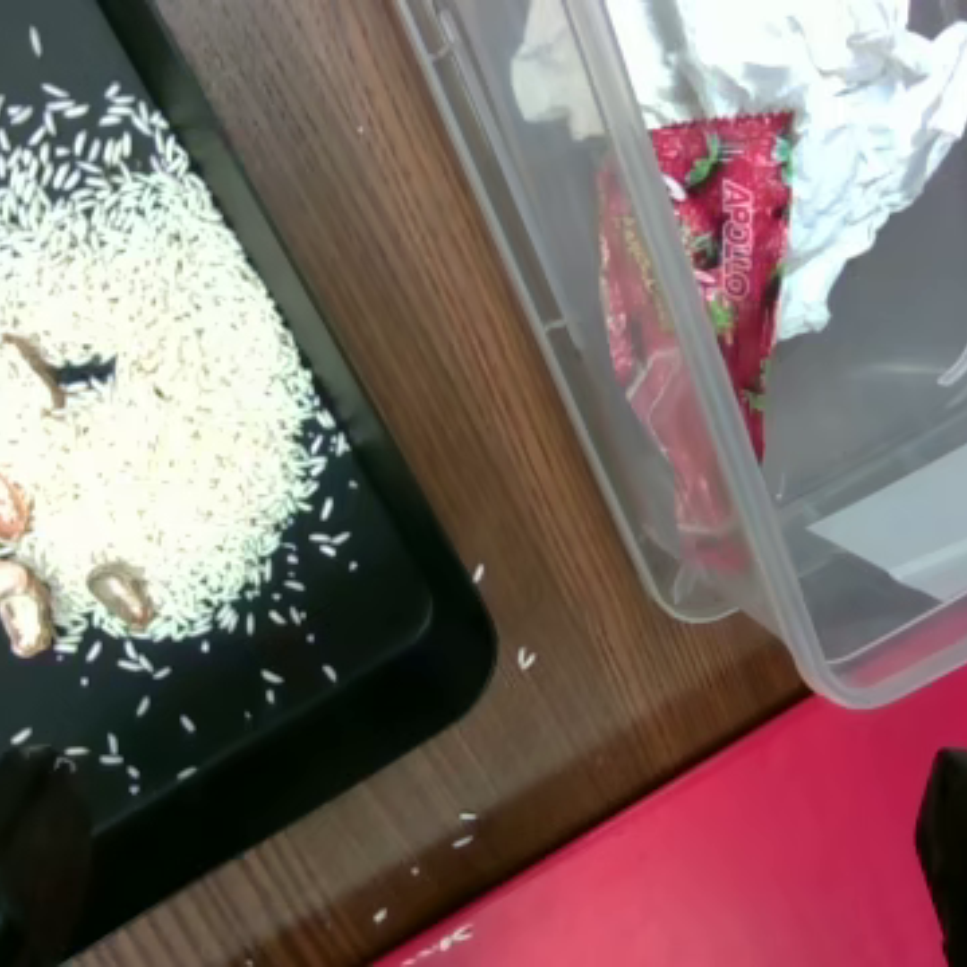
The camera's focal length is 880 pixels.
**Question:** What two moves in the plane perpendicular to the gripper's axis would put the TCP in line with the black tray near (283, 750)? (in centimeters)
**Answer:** 7.0 cm to the left, 12.3 cm down

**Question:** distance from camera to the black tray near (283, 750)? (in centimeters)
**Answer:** 27.4 cm

